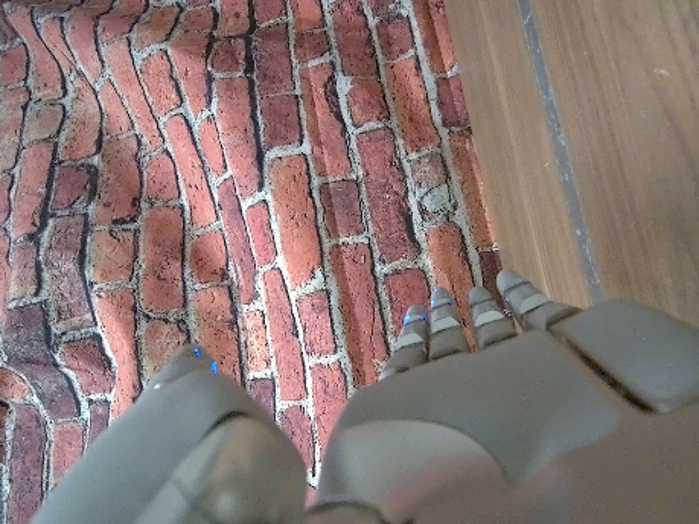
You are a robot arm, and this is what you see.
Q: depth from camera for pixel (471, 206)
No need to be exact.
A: Around 49 cm.
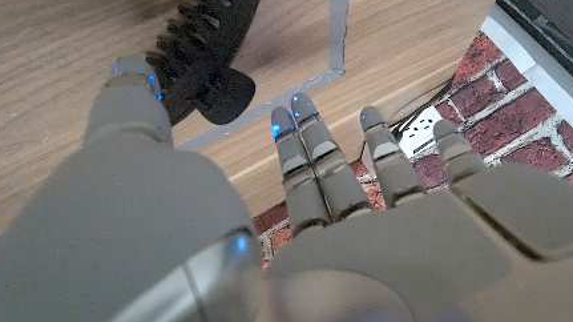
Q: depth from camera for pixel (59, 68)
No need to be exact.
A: Around 17 cm.
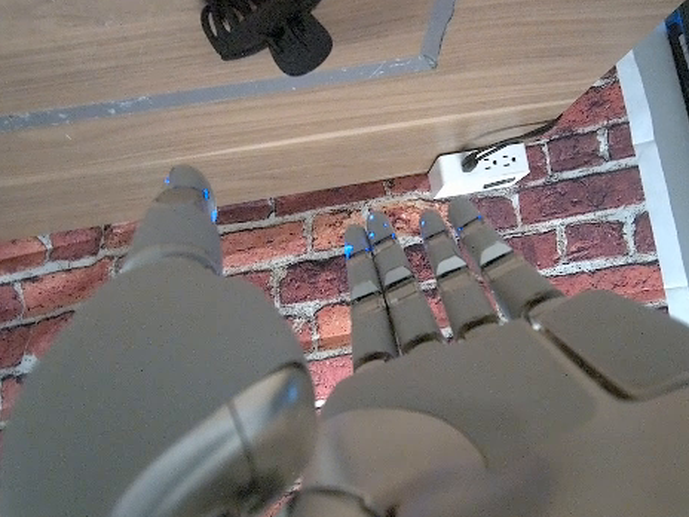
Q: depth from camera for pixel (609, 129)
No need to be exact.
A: Around 50 cm.
